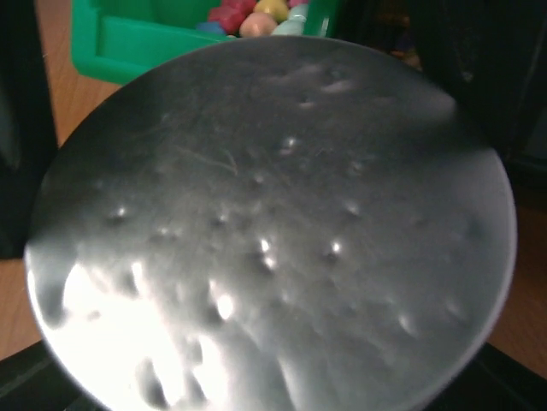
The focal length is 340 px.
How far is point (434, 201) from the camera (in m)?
0.054
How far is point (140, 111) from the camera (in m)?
0.068
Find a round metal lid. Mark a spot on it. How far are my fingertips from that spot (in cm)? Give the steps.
Where the fingertips would meet: at (277, 323), depth ≈ 9.5 cm
Round metal lid: at (274, 226), depth ≈ 5.5 cm
Forward = object depth - fingertip depth = 5.5 - 9.5 = -4.0 cm
Right of the fingertips ≈ -0.1 cm
Down from the fingertips ≈ -3.0 cm
Distance = √(forward² + right² + down²) = √((-4.0)² + (-0.1)² + (-3.0)²) = 5.0 cm
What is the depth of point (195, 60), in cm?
7.2
